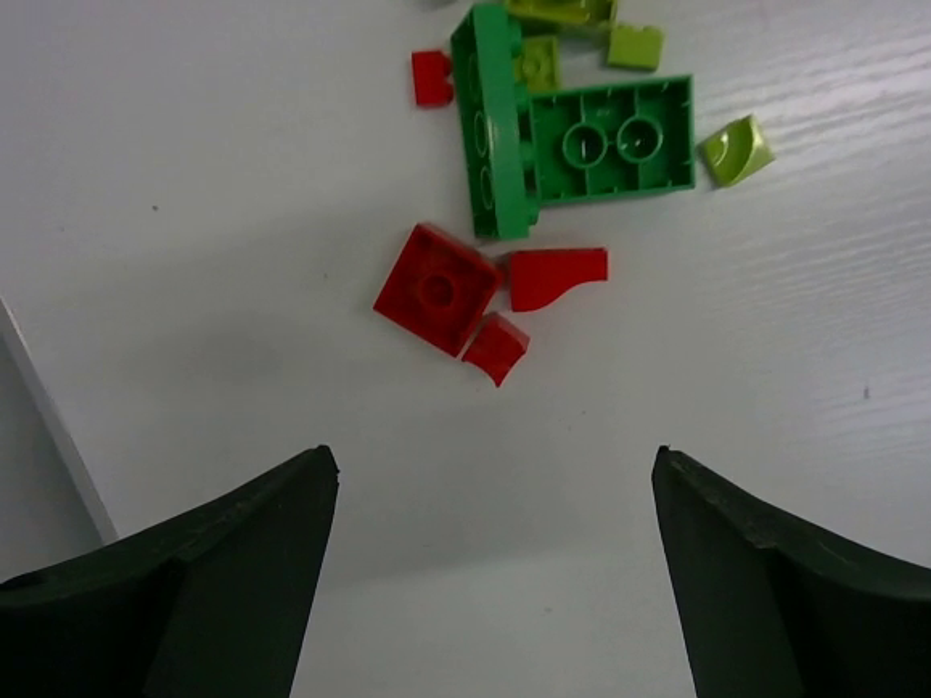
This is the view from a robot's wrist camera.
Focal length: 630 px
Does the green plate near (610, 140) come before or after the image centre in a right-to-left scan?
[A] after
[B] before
[B]
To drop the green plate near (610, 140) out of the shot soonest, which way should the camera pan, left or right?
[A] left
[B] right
[A]
